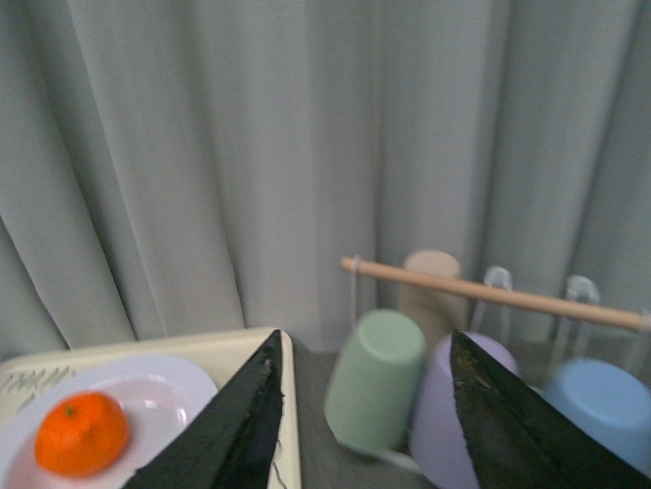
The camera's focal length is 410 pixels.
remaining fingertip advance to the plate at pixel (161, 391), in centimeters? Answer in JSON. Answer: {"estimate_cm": 24.1}
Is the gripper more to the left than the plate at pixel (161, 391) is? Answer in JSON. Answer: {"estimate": false}
